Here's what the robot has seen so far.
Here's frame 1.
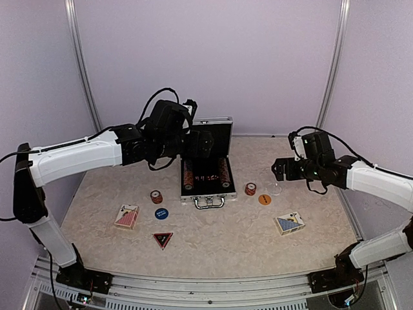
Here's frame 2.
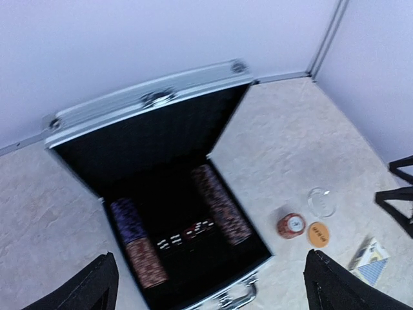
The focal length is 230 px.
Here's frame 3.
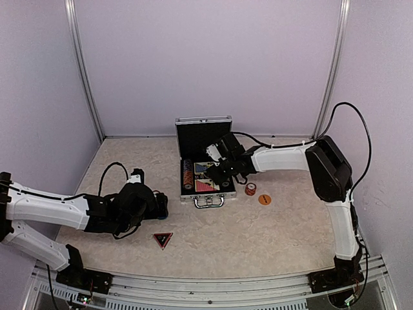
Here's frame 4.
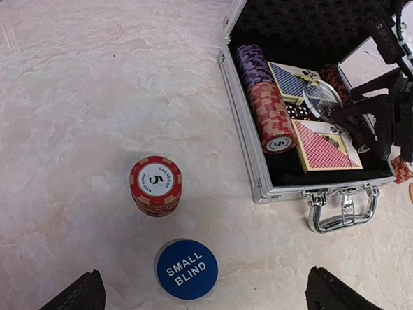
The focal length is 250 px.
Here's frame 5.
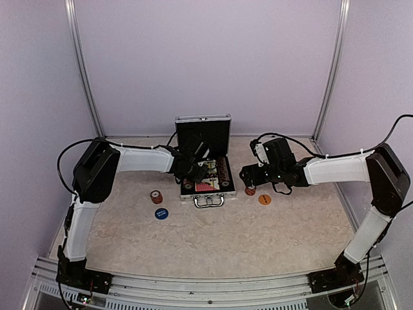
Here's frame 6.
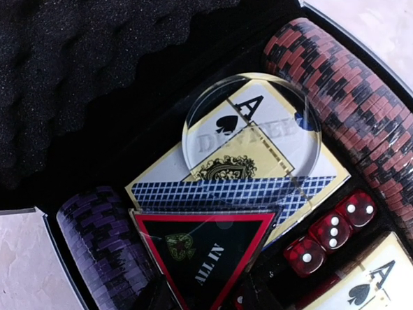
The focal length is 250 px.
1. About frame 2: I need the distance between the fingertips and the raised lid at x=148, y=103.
5.4 inches
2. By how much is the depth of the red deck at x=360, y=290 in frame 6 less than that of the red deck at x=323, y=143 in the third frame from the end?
6.7 inches
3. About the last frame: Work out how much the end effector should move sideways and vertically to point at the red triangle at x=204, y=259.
0.0 inches to the right, 0.5 inches up
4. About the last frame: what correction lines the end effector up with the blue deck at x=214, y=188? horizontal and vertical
0.2 inches to the right, 1.2 inches up
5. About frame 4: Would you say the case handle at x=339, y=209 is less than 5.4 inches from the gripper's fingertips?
no
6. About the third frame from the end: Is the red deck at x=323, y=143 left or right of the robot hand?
right
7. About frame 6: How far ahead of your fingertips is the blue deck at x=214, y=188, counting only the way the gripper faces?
1.1 inches
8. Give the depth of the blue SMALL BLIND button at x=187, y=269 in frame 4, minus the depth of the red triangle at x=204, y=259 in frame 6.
3.5 inches
